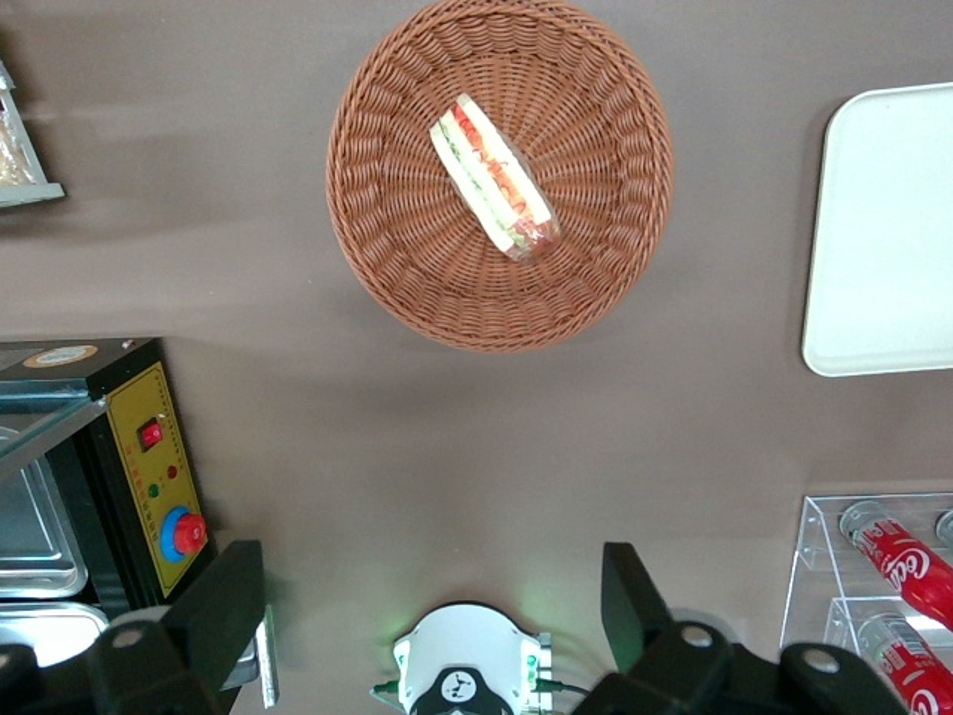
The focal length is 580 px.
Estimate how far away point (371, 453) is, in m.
0.651
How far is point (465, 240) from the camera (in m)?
0.548
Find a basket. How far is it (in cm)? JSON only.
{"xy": [402, 224], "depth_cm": 54.6}
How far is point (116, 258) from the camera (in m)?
0.581
